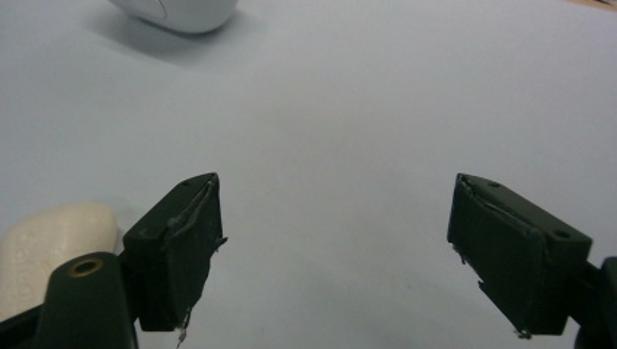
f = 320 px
sensor-to-pixel 221,258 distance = 17.2 cm
the soap at 51,243 z distance from camera = 14.0 cm
pixel 42,183 distance from viewpoint = 19.7 cm
larger camera distance pixel 163,93 or pixel 395,256 = pixel 163,93
closest to lens, pixel 608,250 or pixel 494,21 = pixel 608,250
pixel 444,108 distance from lens = 23.6 cm
the soap at 51,243 to pixel 221,258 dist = 7.6 cm
